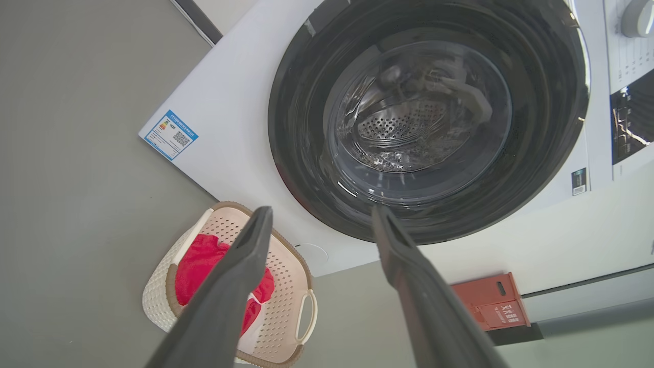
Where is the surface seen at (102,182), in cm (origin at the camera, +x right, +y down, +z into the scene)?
(-39.2, 1.0, 43.0)

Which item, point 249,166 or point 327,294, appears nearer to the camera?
point 249,166

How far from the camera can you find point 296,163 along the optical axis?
458 millimetres

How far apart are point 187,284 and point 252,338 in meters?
0.172

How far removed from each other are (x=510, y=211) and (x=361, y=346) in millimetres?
658

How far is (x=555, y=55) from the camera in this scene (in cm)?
29.4

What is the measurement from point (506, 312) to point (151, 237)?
165.5 cm

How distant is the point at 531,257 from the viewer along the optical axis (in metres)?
1.247

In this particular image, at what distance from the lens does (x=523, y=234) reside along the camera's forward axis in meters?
1.158

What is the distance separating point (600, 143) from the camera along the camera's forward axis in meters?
0.395

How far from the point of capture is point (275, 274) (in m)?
0.574

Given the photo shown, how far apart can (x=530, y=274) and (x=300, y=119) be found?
1.622 m

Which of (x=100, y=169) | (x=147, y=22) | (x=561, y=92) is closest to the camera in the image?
(x=561, y=92)

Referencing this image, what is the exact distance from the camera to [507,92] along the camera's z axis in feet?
1.173

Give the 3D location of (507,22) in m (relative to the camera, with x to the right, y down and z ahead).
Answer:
(0.219, -0.184, 0.285)

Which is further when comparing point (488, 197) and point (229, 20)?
point (229, 20)

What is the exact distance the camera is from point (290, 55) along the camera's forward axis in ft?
1.132

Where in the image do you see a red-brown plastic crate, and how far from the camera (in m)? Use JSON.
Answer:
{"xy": [490, 301], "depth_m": 1.279}
